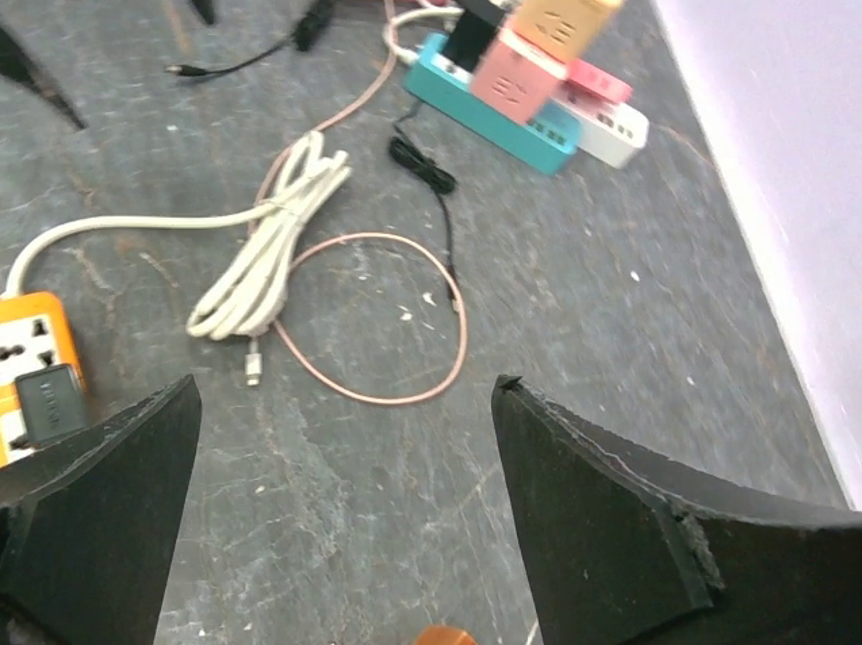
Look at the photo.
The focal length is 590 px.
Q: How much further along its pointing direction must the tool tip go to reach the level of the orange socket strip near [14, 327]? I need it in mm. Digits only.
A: 113
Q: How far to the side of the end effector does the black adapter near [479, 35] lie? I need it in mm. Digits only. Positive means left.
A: -105
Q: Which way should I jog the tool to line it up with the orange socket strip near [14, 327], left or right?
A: left
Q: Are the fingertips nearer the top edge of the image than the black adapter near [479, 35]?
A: no
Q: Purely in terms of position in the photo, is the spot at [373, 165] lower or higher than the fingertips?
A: higher
